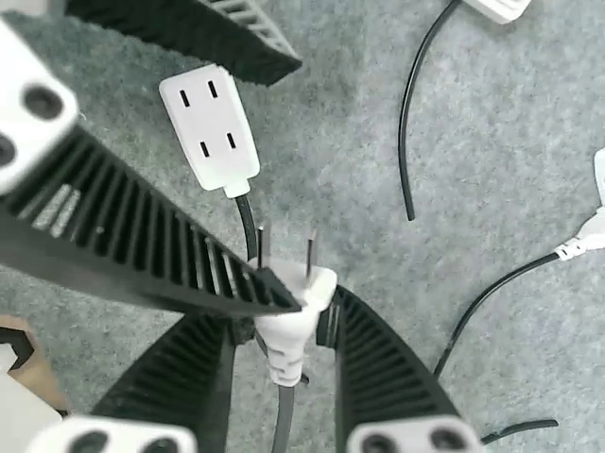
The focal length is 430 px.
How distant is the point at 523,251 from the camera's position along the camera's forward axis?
252 millimetres

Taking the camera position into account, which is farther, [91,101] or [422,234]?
[422,234]

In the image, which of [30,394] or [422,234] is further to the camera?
[422,234]

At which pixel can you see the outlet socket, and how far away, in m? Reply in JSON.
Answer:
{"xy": [208, 124], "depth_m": 0.179}

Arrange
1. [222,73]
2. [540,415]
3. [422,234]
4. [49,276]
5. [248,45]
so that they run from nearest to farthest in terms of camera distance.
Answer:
[49,276], [248,45], [222,73], [422,234], [540,415]

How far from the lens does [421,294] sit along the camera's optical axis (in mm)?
249

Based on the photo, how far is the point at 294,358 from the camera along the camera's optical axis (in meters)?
0.119

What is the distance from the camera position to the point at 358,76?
0.661 feet

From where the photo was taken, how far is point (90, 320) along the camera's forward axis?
21.8 centimetres

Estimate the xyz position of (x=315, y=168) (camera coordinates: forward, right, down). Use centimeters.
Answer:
(21.3, 0.2, -2.9)

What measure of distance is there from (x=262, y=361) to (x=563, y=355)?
202mm

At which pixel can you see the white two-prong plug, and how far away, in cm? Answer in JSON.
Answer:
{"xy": [301, 283], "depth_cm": 11.5}

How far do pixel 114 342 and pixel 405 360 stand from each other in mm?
182

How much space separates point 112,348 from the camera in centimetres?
22.5

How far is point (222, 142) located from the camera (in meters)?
0.182

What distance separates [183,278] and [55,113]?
0.034 meters

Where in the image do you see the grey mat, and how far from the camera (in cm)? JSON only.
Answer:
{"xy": [492, 122], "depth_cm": 22.2}

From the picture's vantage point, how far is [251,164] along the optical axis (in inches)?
7.42

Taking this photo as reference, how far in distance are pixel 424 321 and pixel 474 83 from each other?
0.136m

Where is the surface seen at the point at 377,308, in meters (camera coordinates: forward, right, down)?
(0.246, 0.038, 0.047)
